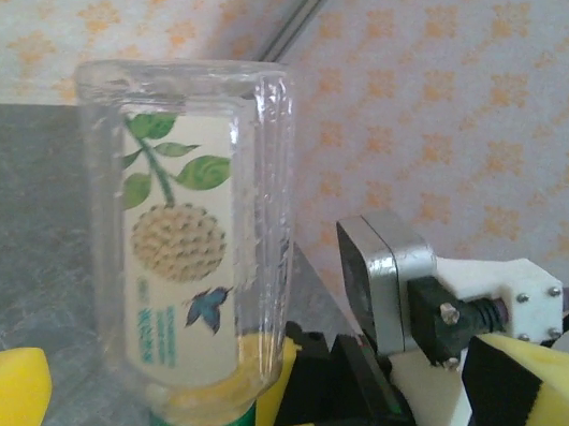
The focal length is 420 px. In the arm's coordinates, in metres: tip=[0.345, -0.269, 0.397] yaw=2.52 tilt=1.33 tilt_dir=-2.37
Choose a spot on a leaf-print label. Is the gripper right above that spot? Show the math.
Leaf-print label: pixel (188, 265)
Spot straight below the gripper: (174, 411)
Error right in the image ≈ -0.017 m (as if seen from straight overhead; perspective puts the point's pixel right of the landing spot)
Error up in the image ≈ 0.021 m
Image right, in the arm's axes = (cos(yaw), sin(yaw)) = (cos(2.52), sin(2.52)) = (-0.813, 0.582)
Image up, in the arm's axes = (-sin(yaw), cos(yaw)) = (-0.582, -0.813)
Move = error right * image right + error up * image up = -0.017 * (-0.813, 0.582) + 0.021 * (-0.582, -0.813) = (0.002, -0.027) m
New position = tip + move = (0.345, -0.269) + (0.002, -0.027) = (0.347, -0.296) m
Distance to move = sqrt(0.002^2 + (-0.027)^2) = 0.027 m
Lined up (within 0.02 m)? 0.027 >= 0.02, so no
